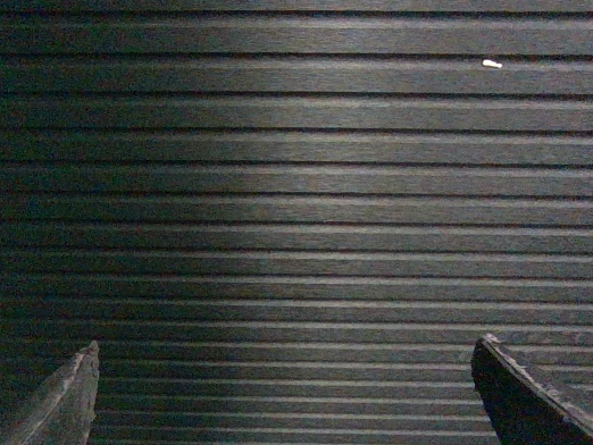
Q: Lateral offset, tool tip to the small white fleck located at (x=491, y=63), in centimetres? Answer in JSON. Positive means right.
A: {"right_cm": 14.1}
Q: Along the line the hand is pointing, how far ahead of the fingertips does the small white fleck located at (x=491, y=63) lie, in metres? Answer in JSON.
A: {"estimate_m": 0.225}
